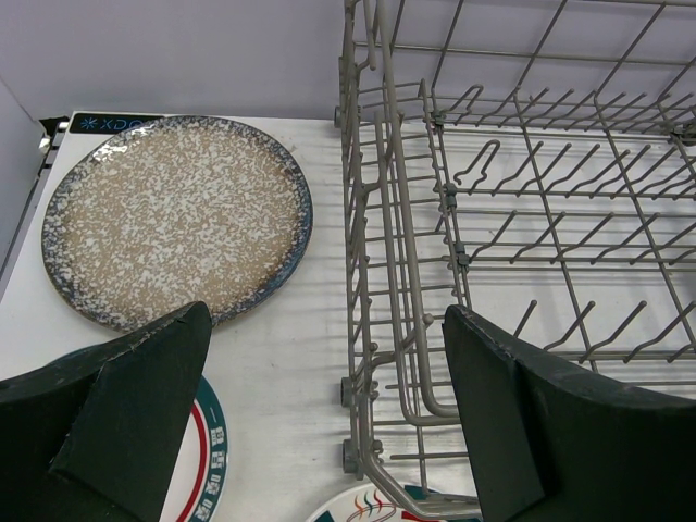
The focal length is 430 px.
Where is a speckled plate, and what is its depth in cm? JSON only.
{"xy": [185, 211], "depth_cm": 46.1}
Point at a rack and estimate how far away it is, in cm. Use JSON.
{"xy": [525, 201], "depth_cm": 50.3}
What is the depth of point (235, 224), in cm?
45.8
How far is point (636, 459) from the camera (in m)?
0.05
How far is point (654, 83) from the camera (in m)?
0.53
